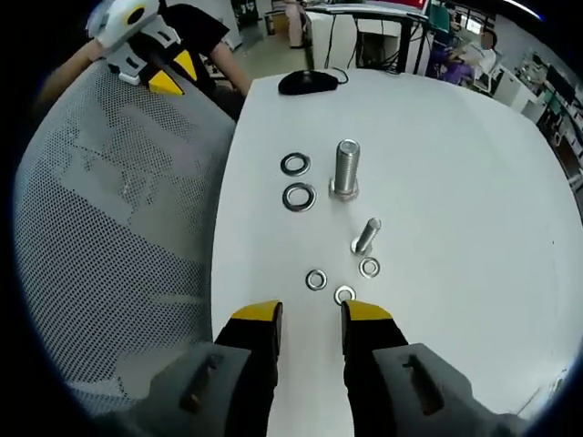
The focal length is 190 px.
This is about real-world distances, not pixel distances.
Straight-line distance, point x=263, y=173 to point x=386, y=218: 14.8 centimeters.
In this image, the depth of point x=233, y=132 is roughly 28.7 centimeters.
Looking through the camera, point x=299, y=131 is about 25.0 centimeters away.
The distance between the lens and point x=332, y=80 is 28.6 centimeters.
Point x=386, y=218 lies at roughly 18.3 centimeters from the camera.
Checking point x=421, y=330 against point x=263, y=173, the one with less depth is point x=421, y=330.
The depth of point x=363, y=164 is 21.4 centimeters.
